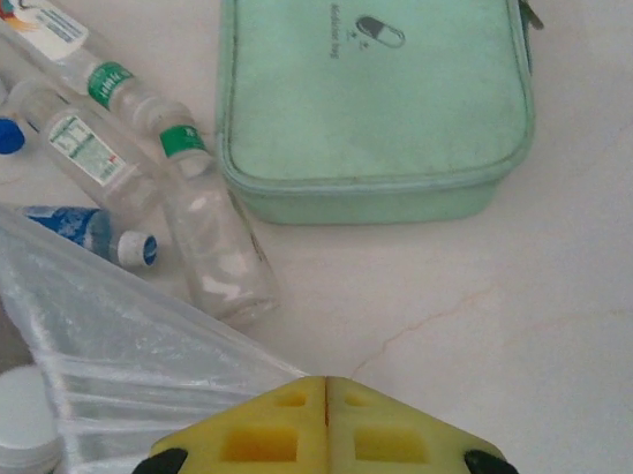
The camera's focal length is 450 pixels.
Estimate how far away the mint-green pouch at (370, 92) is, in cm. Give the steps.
Actual size ≈ 22.8 cm
Edges: (219, 92), (533, 92)
Size in pixels = 533 − 219 = 314 px
Depth = focal length × actual size ÷ size in pixels = 450 × 22.8 ÷ 314 = 32.7 cm
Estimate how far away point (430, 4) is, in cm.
34.3
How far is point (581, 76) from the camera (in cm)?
41.1
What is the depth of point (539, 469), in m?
0.337
